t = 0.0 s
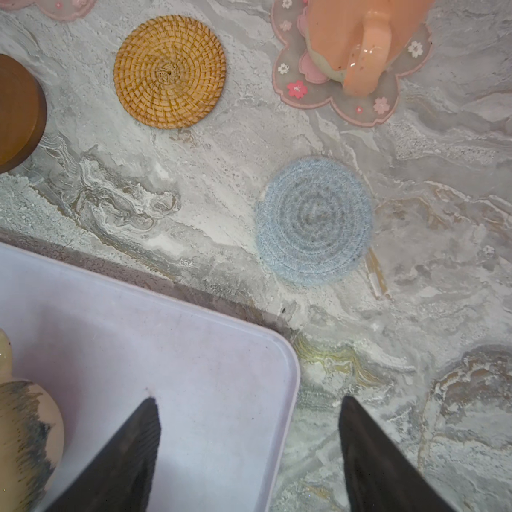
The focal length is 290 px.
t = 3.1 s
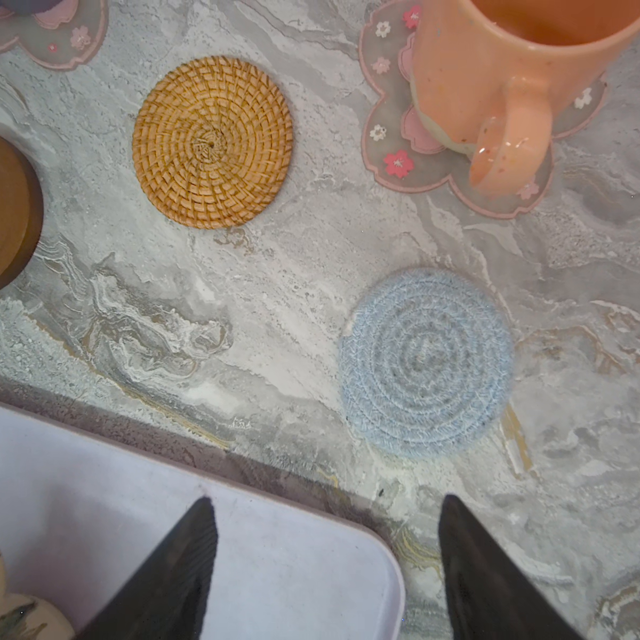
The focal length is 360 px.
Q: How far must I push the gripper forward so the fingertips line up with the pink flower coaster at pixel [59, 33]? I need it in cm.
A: 24.2 cm
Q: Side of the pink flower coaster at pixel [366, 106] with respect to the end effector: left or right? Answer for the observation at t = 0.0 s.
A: right
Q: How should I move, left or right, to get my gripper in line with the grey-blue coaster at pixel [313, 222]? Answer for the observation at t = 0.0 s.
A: right
